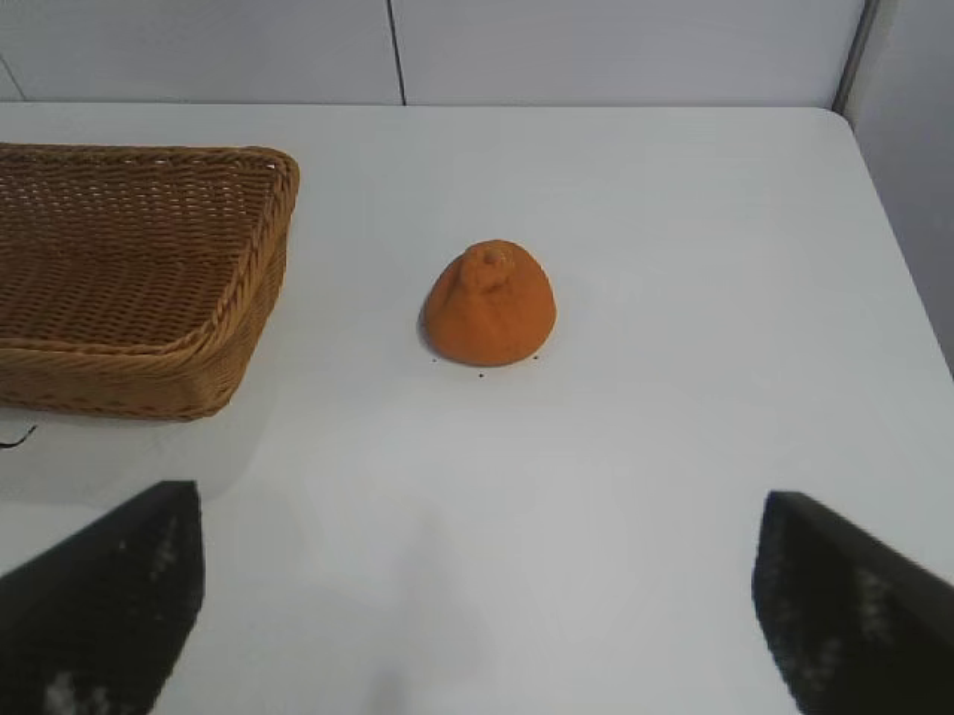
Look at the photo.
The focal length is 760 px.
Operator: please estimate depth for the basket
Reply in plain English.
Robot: Its depth is about 41.8 cm.
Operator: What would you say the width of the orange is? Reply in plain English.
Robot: About 8.4 cm across.
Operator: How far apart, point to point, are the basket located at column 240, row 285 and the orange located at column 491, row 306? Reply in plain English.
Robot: roughly 13.9 cm
